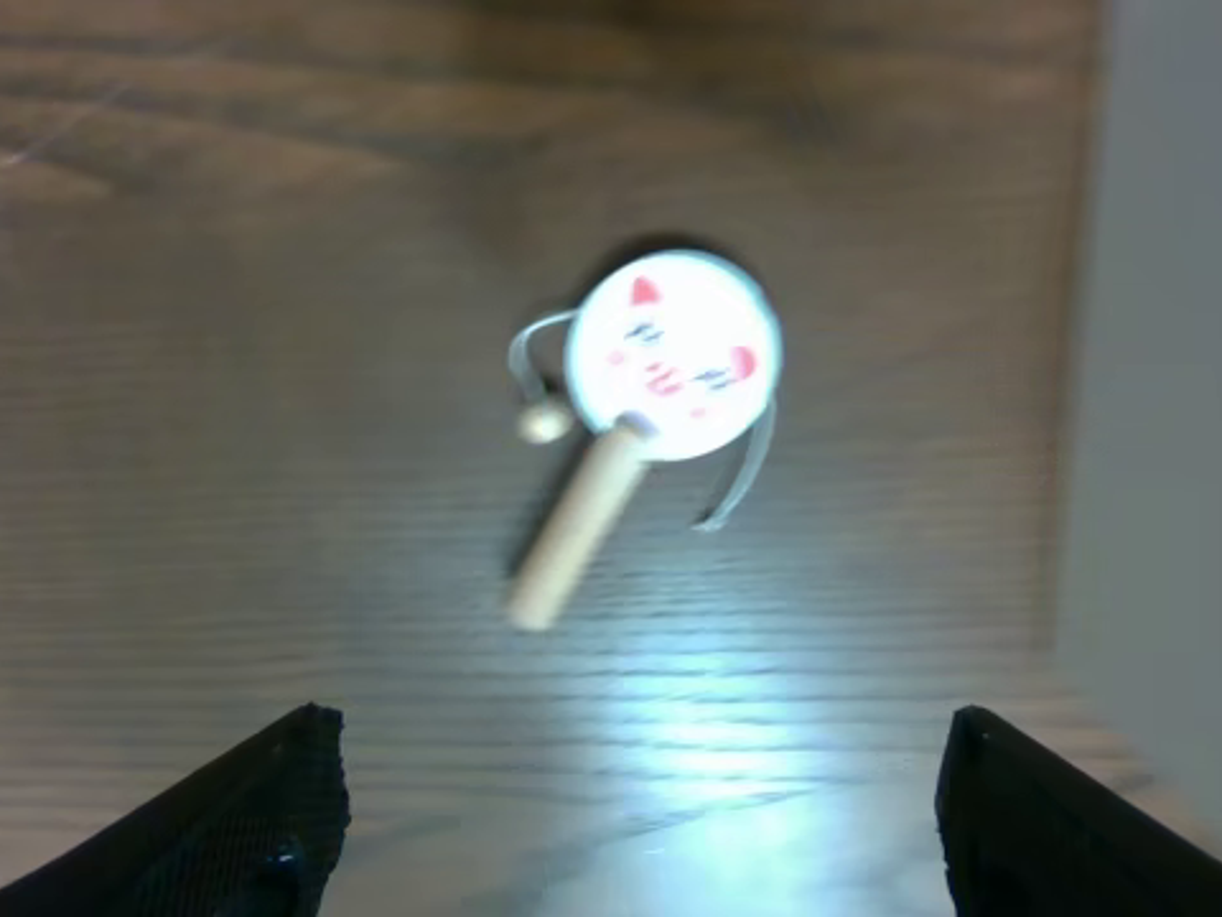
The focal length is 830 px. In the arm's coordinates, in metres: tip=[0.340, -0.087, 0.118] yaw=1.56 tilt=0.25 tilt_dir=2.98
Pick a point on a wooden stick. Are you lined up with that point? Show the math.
Wooden stick: pixel (576, 531)
Where the gripper would land: (611, 496)
Offset right in the picture ~ -0.009 m
Offset up in the picture ~ -0.009 m
Picture right, in the arm's axes = (cos(yaw), sin(yaw)) = (cos(1.56), sin(1.56)) = (0.011, 1.000)
Picture up, in the arm's axes = (-sin(yaw), cos(yaw)) = (-1.000, 0.011)
Move = offset right * picture right + offset up * picture up = -0.009 * (0.011, 1.000) + (-0.009) * (-1.000, 0.011) = (0.009, -0.009) m
Goal = tip + move = (0.340, -0.087) + (0.009, -0.009) = (0.349, -0.096) m
Length of the move = sqrt(0.009**2 + (-0.009)**2) = 0.013 m
Lined up (within 0.02 m)? 0.013 < 0.02, so yes
